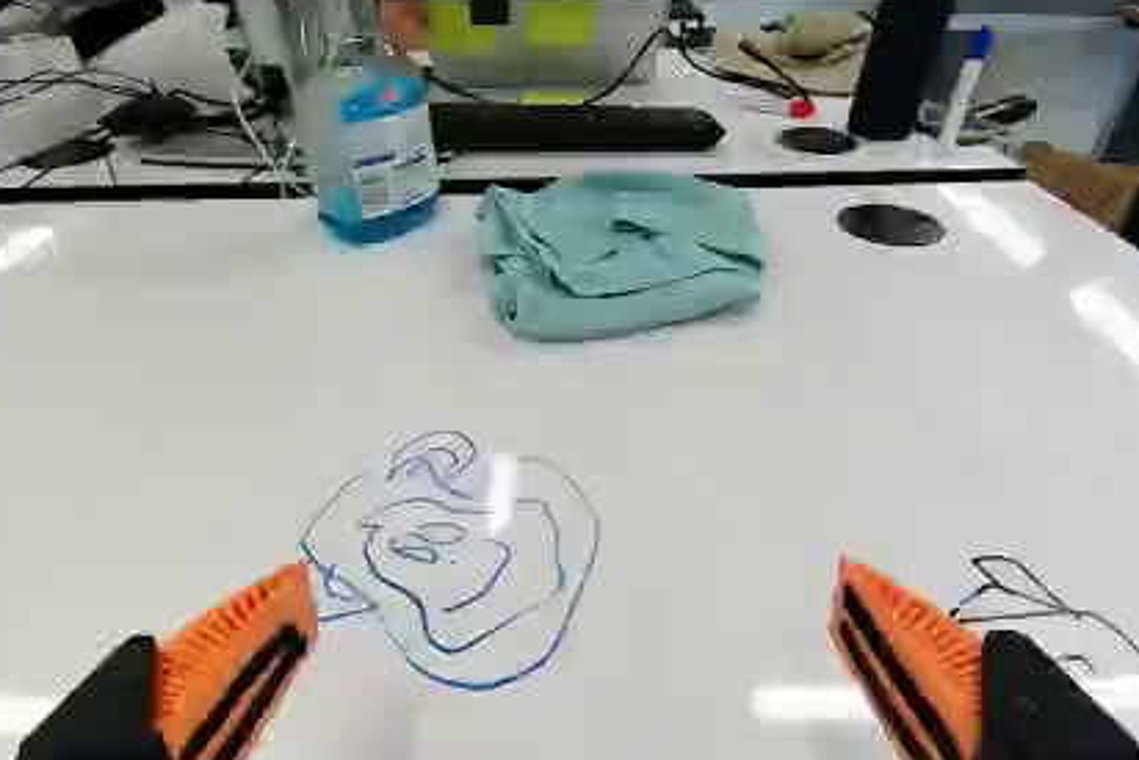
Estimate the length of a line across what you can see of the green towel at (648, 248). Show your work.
True span: about 22.2 cm
Opposite edges: (485, 270), (765, 234)
Span in the image = sqrt((765 - 485)^2 + (270 - 234)^2) = 282 px
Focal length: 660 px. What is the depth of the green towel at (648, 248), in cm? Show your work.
Distance from the camera = focal length * true span / span in the image = 660 * 22.2 / 282 = 52.0 cm
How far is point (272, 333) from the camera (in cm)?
45.4
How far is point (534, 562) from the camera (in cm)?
30.0
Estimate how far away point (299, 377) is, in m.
0.413
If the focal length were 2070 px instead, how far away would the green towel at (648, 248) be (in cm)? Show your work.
Distance from the camera = focal length * true span / span in the image = 2070 * 22.2 / 282 = 163.0 cm
